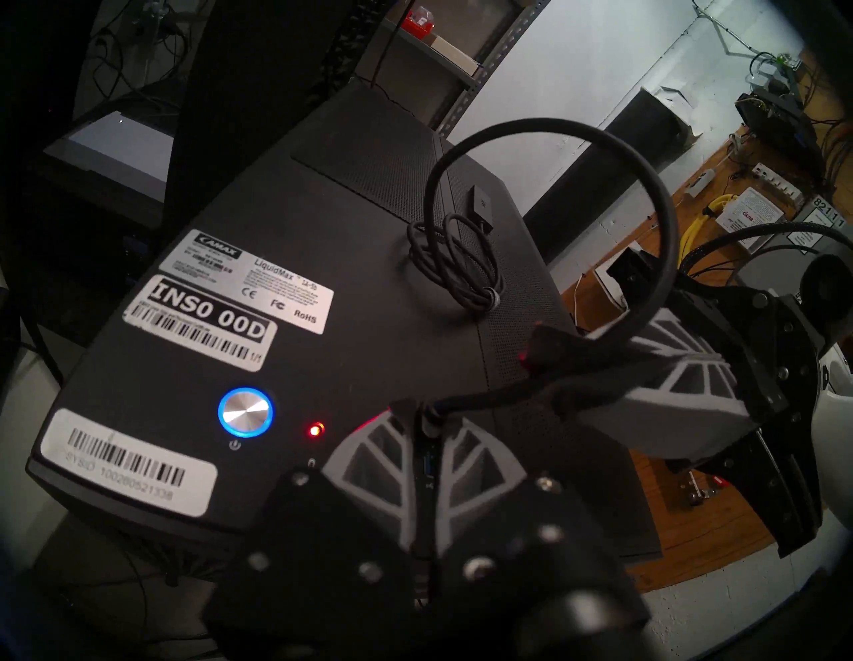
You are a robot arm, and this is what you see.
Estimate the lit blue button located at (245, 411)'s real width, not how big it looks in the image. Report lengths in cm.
1.8
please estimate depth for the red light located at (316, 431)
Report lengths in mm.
113
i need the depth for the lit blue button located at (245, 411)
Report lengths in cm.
10.2
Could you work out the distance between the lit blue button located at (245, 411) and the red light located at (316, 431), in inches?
1.0
